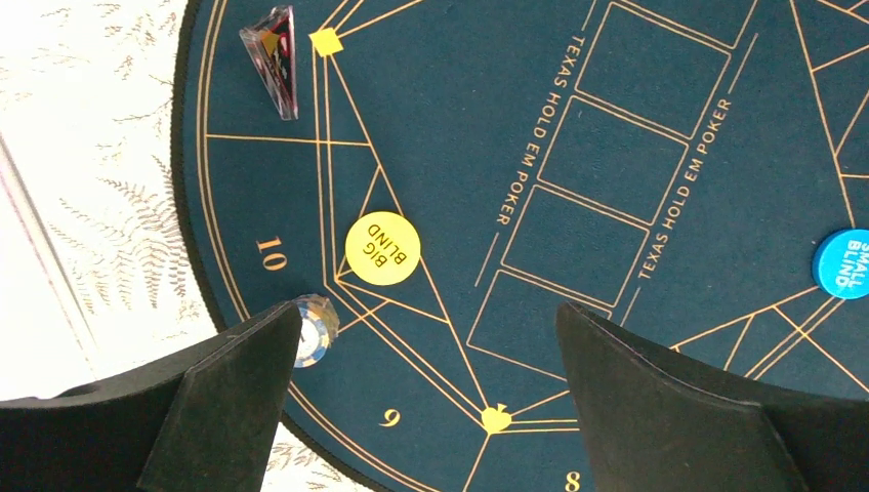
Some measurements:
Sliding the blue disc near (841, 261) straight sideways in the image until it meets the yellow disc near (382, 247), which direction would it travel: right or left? left
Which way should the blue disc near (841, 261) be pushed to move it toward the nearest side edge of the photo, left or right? right
